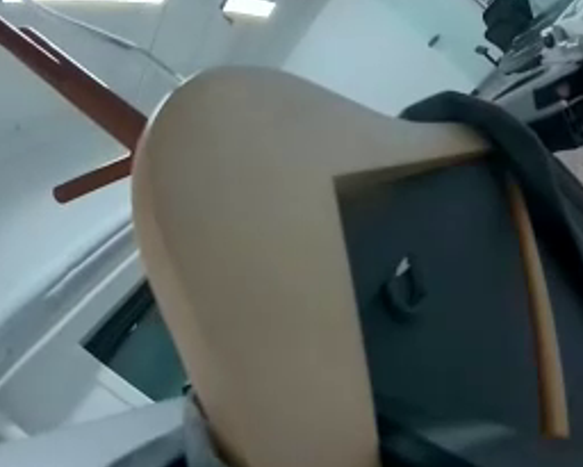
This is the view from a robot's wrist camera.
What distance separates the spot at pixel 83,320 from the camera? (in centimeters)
Roughly 174.3 centimeters.

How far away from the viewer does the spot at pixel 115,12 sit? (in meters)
2.035 meters, roughly.

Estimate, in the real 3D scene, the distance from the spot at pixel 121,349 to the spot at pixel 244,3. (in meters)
Looks like 3.087 meters.

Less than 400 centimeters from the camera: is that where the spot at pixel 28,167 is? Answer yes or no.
yes

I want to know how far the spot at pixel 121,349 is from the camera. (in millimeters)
Roughly 1956 millimeters.

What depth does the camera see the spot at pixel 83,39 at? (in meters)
1.937 meters or so.

